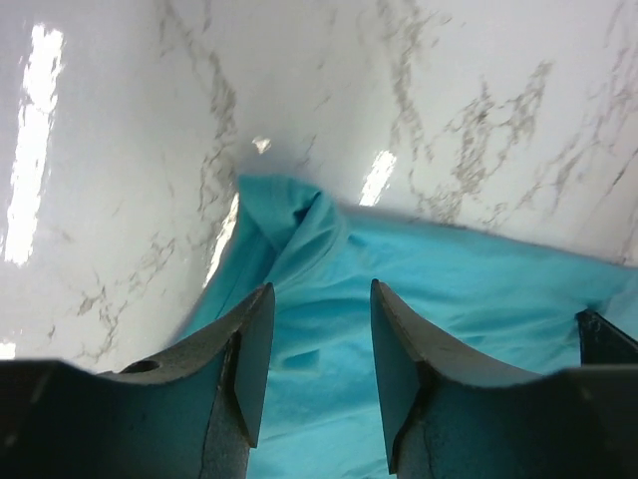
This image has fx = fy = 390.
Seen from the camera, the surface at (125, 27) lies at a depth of 6in.
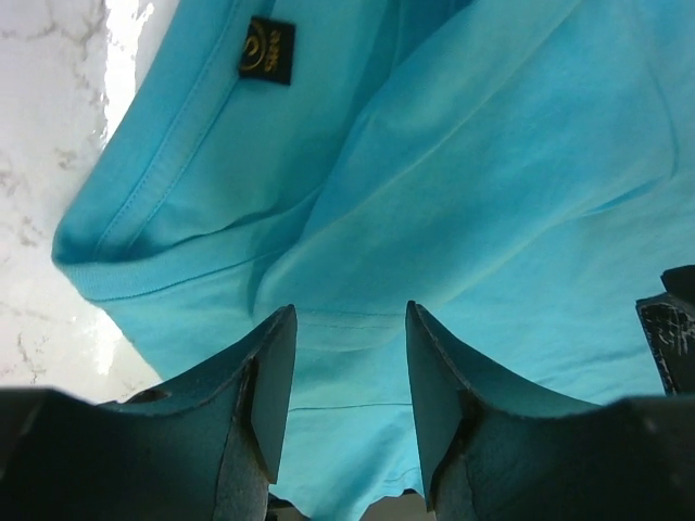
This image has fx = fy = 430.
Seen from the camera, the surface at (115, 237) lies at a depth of 6in.
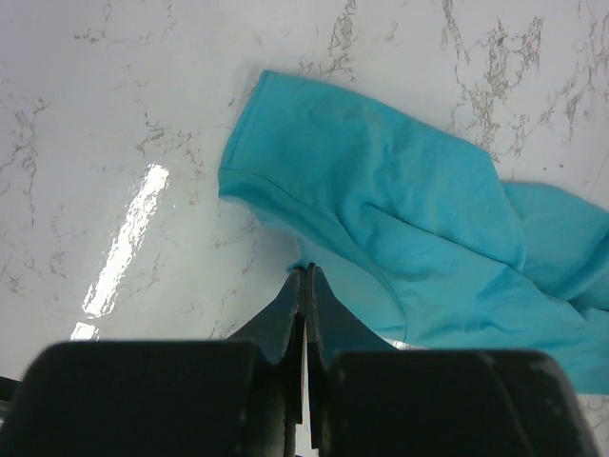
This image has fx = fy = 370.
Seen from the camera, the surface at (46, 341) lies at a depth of 11in.
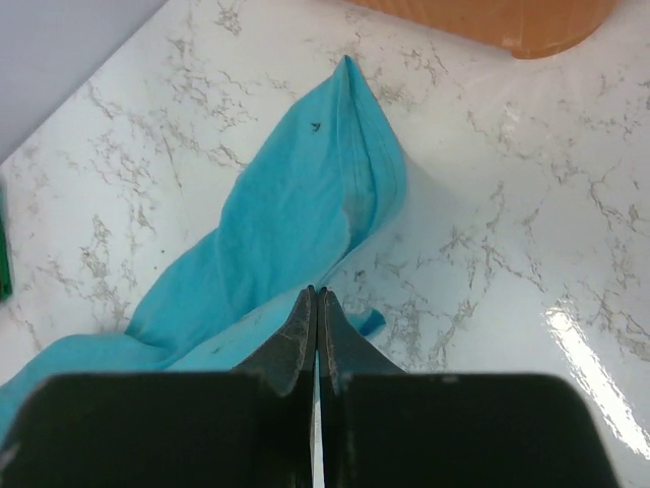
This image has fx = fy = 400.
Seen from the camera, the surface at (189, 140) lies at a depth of 19in.
